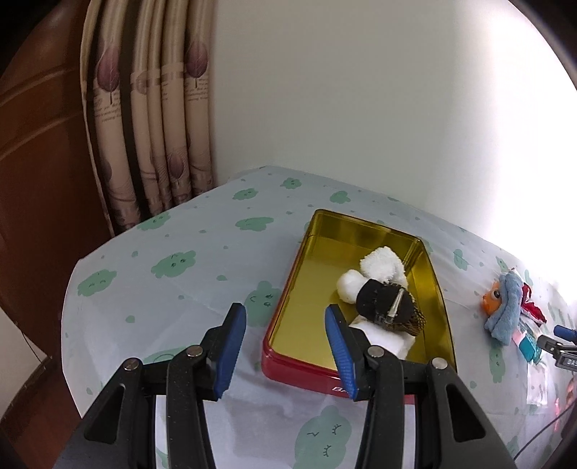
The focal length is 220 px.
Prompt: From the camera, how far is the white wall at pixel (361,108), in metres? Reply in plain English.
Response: The white wall at pixel (361,108) sits 0.432 m from the camera.

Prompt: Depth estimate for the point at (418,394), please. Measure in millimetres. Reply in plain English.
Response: In camera coordinates, the point at (418,394) has a depth of 59 mm.

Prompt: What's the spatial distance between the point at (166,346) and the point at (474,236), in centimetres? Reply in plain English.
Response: The point at (166,346) and the point at (474,236) sit about 67.1 cm from each other.

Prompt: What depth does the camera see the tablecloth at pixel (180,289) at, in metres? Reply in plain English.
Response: The tablecloth at pixel (180,289) appears at a camera distance of 0.238 m.

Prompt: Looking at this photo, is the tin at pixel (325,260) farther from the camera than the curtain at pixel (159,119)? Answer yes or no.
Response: no

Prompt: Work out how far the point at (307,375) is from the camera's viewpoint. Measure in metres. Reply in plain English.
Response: Along the camera's viewing axis, the point at (307,375) is 0.146 m out.

